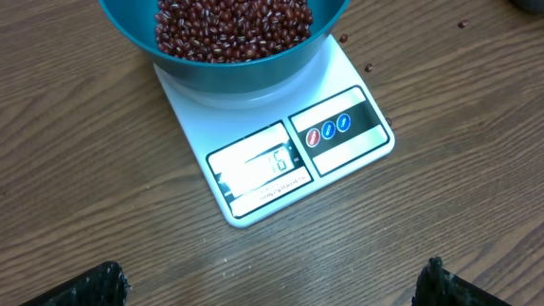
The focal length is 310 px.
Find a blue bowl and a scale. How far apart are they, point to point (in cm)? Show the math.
Blue bowl: pixel (238, 77), depth ≈ 18.5 cm
Scale: pixel (281, 137), depth ≈ 24.5 cm
Offset in the image plane ≈ 4.0 cm
Depth offset = 24.5 − 18.5 = 6.0 cm
Distance = √(offset in the image plane² + depth offset²) = √(4.0² + 6.0²) = 7.2 cm
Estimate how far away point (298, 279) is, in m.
0.234
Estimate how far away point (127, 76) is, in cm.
28.3
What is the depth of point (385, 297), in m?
0.232
